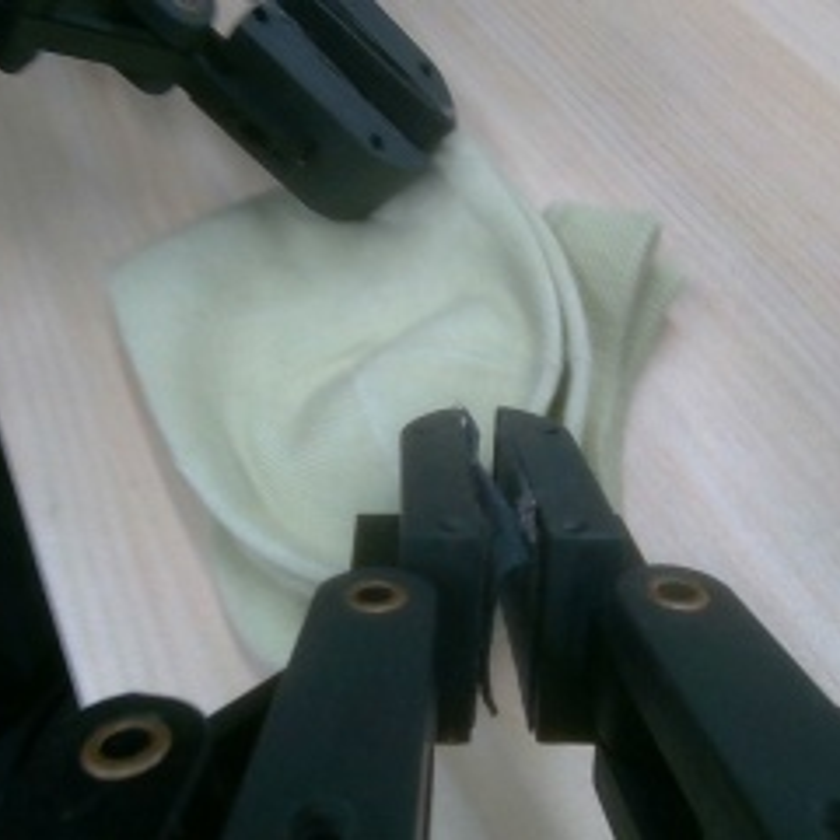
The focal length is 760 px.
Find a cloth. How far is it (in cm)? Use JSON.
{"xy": [313, 327], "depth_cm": 14.6}
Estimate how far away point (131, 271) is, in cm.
16.2
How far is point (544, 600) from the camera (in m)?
0.072
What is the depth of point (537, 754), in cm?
11.7
